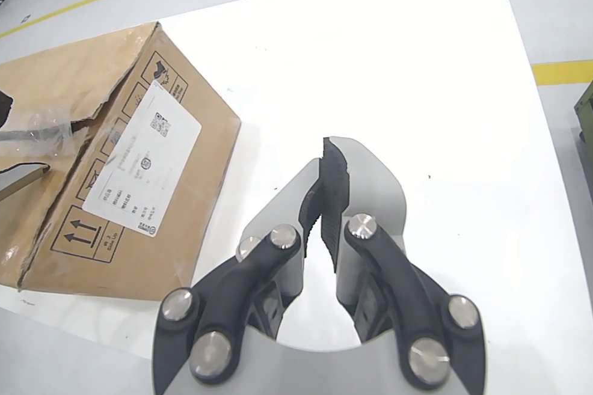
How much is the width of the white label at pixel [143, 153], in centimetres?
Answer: 6.8 centimetres
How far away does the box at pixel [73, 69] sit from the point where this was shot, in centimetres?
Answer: It's roughly 27.5 centimetres from the lens.
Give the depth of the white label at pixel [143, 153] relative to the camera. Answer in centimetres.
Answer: Approximately 25.9 centimetres.
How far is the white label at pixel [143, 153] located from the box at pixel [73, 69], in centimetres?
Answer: Around 12.1 centimetres.
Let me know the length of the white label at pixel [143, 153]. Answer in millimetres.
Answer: I'd put the white label at pixel [143, 153] at 129 millimetres.
